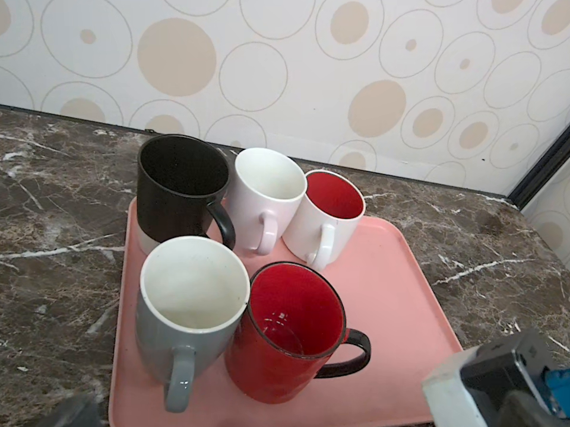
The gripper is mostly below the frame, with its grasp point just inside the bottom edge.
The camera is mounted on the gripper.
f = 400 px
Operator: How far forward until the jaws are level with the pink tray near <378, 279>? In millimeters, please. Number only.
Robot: 353
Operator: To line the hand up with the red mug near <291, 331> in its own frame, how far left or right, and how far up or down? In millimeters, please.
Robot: left 5 and down 206
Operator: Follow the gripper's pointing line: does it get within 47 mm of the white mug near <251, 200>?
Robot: No
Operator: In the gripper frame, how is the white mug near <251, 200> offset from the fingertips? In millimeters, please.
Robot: left 44, down 99 and forward 289
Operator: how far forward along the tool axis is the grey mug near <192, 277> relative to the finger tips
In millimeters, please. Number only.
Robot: 198
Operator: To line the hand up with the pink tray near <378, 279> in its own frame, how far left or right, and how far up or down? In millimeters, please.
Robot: right 108 and down 243
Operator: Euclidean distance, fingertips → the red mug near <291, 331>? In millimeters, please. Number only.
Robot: 310
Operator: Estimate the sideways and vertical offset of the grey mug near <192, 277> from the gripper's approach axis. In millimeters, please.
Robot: left 85 and down 117
